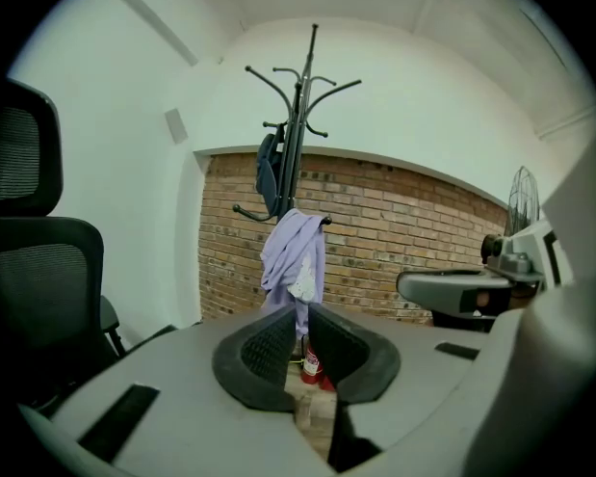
Compute the depth of the coat rack at <298, 134> in camera coordinates. No need to be exact. Don't use digits.

fifteen inches

Need depth of the spot at pixel <383, 175> from the camera. No need to be exact. Don't use digits.

twenty-nine inches

What's the distance to the spot at pixel <371, 204> from the camera position? No need to be exact. Don't use digits.

thirty inches

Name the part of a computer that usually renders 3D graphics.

The graphics card (GPU)

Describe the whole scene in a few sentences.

A gripper with black fingers points toward a dark coat rack with purple fabric and a dark item hanging on it. Behind the rack is a brick wall section set between white walls. A black mesh office chair stands on the left, and a grey mechanical device is on the right.

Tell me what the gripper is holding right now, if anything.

The gripper does not appear to be holding anything.

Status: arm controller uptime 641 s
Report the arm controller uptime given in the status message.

The arm controller uptime is 641 s.

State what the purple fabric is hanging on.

The purple fabric is hanging on the dark coat rack.

Need to know the nearer one: the spot at pixel <287, 186> or the spot at pixel <204, 184>.

the spot at pixel <287, 186>

